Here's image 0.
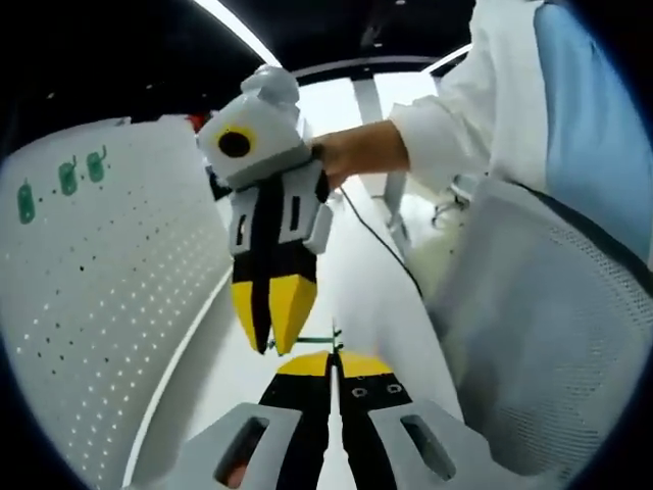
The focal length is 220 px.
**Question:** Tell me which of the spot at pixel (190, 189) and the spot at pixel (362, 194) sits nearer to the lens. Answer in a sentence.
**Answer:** Comparing the spot at pixel (190, 189) and the spot at pixel (362, 194), the smaller distance from the camera belongs to the spot at pixel (190, 189).

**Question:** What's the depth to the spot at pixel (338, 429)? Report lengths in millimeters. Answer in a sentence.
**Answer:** Seen from the camera, the spot at pixel (338, 429) lies at a depth of 152 millimeters.

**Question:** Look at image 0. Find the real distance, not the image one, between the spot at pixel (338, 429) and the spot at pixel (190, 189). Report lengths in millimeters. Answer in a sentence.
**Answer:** Going straight from the spot at pixel (338, 429) to the spot at pixel (190, 189) covers 460 millimeters.

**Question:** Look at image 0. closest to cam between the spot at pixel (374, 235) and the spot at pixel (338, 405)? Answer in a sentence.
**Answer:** Between the spot at pixel (338, 405) and the spot at pixel (374, 235), the nearer to the camera turns out to be the spot at pixel (338, 405).

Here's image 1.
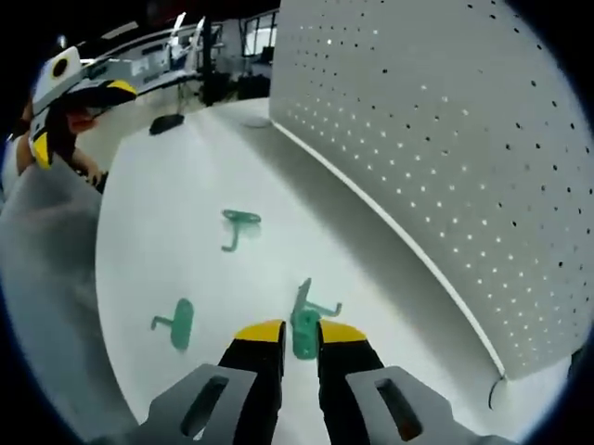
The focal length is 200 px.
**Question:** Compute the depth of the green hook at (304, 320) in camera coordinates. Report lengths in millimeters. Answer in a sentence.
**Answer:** From the lens, the green hook at (304, 320) is about 153 millimeters away.

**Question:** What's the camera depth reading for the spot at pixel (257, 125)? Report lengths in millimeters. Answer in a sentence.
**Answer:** From where the picture was taken, the spot at pixel (257, 125) is about 389 millimeters away.

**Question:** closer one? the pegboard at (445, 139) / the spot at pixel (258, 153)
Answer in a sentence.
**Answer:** Between the pegboard at (445, 139) and the spot at pixel (258, 153), the one that comes first in depth is the pegboard at (445, 139).

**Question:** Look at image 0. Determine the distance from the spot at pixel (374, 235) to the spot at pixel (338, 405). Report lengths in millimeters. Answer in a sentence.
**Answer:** distance from the spot at pixel (374, 235) to the spot at pixel (338, 405) is roughly 352 millimeters

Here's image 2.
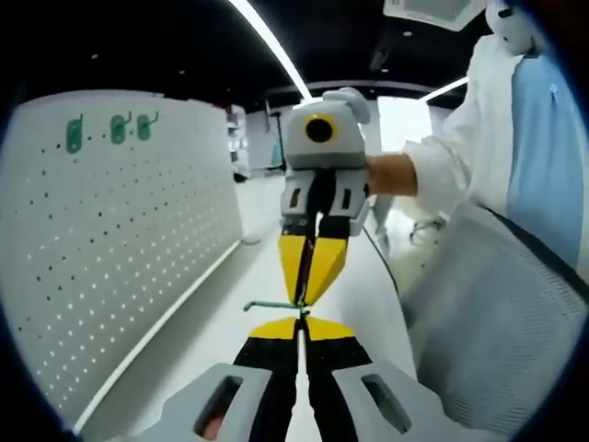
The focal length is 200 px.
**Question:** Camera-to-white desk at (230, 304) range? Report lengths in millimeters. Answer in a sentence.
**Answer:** The camera is separated from the white desk at (230, 304) by 304 millimeters.

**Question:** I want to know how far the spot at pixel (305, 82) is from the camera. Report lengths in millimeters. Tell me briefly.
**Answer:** The spot at pixel (305, 82) sits 3788 millimeters from the camera.

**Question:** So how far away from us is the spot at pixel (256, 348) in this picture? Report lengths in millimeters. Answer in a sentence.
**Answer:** From where the picture was taken, the spot at pixel (256, 348) is about 68 millimeters away.

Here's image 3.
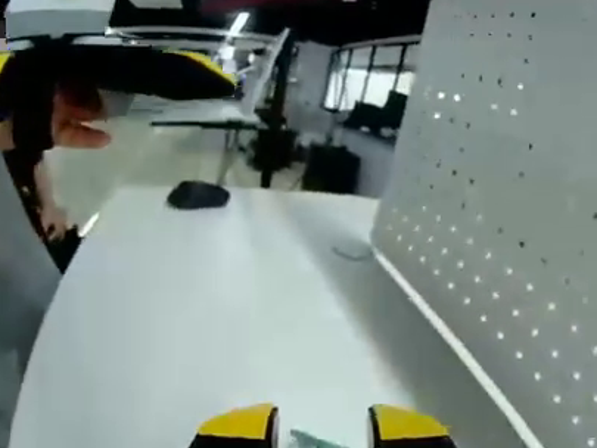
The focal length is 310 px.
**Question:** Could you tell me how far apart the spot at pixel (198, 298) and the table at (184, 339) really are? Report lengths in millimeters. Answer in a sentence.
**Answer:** From the spot at pixel (198, 298) to the table at (184, 339) it is 56 millimeters.

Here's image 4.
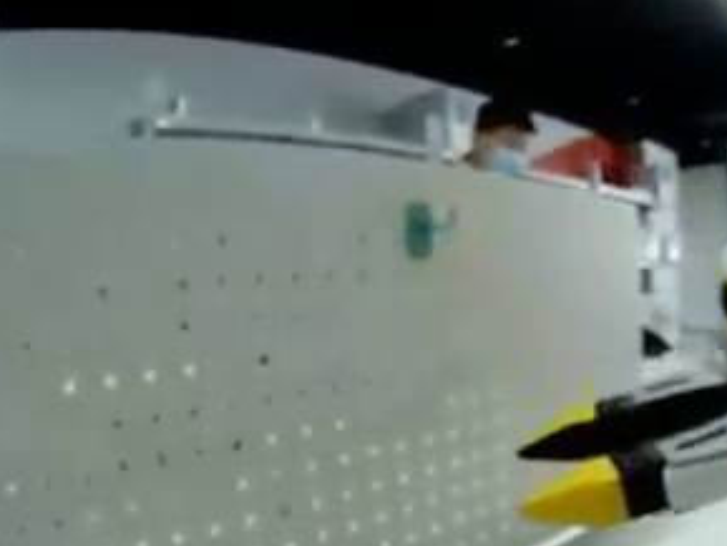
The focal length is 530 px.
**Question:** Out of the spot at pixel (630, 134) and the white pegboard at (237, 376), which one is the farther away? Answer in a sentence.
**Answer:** Of the two, the spot at pixel (630, 134) and the white pegboard at (237, 376), the farther is the spot at pixel (630, 134).

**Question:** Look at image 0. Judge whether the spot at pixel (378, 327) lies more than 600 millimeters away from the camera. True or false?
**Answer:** false

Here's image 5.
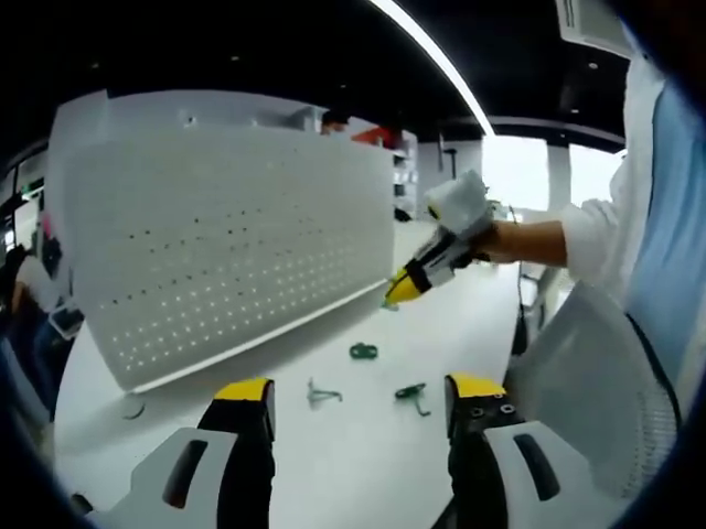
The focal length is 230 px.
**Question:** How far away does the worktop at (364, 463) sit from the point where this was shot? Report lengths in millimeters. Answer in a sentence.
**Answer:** Looking through the camera, the worktop at (364, 463) is about 179 millimeters away.

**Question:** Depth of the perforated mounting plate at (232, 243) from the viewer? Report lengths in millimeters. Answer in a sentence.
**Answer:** The distance from the camera to the perforated mounting plate at (232, 243) is 324 millimeters.

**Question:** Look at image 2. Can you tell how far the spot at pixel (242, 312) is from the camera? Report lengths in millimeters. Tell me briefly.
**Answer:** The spot at pixel (242, 312) sits 285 millimeters from the camera.

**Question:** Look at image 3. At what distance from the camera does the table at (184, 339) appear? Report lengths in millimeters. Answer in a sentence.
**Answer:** Looking through the camera, the table at (184, 339) is about 228 millimeters away.

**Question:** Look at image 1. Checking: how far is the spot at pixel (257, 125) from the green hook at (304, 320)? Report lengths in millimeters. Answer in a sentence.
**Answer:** From the spot at pixel (257, 125) to the green hook at (304, 320) it is 402 millimeters.

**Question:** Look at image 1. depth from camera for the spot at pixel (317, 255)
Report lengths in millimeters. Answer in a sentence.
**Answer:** From the look of it, the spot at pixel (317, 255) is 207 millimeters from the camera.

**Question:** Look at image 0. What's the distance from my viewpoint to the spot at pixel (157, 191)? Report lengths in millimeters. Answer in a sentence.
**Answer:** The spot at pixel (157, 191) has a depth from the camera of 273 millimeters.

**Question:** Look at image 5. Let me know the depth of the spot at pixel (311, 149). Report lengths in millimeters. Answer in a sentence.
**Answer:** From the lens, the spot at pixel (311, 149) is about 396 millimeters away.

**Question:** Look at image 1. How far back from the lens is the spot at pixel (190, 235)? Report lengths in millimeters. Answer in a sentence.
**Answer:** The spot at pixel (190, 235) has a depth from the camera of 199 millimeters.

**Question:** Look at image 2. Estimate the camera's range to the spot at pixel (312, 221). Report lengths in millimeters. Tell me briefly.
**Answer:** The depth of the spot at pixel (312, 221) is 160 millimeters.

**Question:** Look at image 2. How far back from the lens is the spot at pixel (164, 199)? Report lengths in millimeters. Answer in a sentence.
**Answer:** Measured from the camera, the spot at pixel (164, 199) is 276 millimeters away.

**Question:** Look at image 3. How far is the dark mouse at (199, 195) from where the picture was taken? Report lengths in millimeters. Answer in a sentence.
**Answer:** The range from the camera to the dark mouse at (199, 195) is 467 millimeters.

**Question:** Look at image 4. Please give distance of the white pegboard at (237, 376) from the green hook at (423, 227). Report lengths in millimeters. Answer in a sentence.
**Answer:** Measured point to point, the white pegboard at (237, 376) and the green hook at (423, 227) are 181 millimeters apart.

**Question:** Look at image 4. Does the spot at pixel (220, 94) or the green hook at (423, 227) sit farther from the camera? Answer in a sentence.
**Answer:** Given the spot at pixel (220, 94) and the green hook at (423, 227), the farther one from the lens is the spot at pixel (220, 94).

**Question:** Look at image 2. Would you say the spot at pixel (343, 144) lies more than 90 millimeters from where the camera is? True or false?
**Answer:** true

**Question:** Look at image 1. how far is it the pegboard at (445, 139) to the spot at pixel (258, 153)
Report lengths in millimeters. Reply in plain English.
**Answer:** Straight-line distance, the pegboard at (445, 139) to the spot at pixel (258, 153): 283 millimeters.

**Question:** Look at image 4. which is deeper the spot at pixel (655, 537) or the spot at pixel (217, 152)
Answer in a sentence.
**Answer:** Of the spot at pixel (655, 537) and the spot at pixel (217, 152), the more distant from the viewpoint is the spot at pixel (655, 537).

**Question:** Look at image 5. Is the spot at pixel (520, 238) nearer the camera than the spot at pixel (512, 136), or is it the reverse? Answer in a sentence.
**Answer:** Weighing the spot at pixel (520, 238) against the spot at pixel (512, 136) for camera distance, the nearer is the spot at pixel (520, 238).

